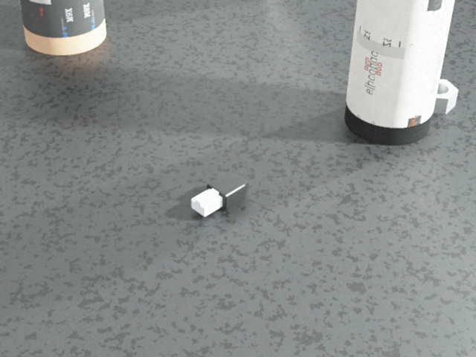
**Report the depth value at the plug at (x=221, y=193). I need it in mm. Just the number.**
505

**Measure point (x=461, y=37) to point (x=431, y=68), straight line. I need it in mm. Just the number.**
171

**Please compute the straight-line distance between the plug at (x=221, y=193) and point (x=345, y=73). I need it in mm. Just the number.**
189

